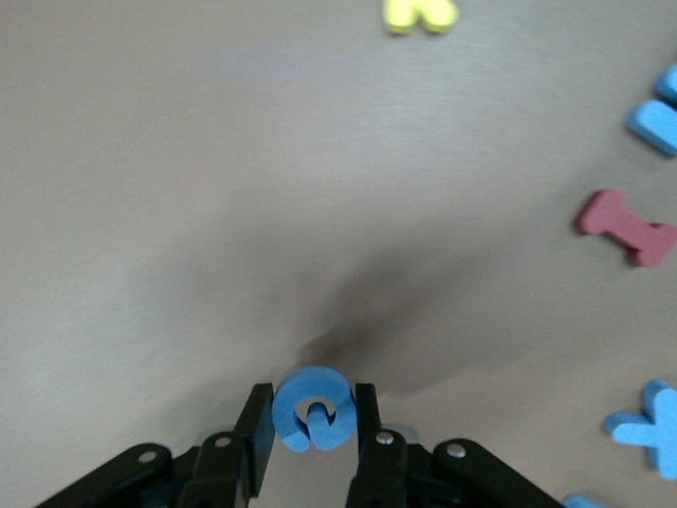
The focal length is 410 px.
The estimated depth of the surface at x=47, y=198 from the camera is 6.2 in.
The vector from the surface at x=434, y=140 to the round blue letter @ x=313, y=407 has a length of 4.1 in.
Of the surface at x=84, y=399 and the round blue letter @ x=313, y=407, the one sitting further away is the surface at x=84, y=399.
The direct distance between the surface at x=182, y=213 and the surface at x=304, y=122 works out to 2.3 in.
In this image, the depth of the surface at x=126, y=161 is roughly 6.1 in.
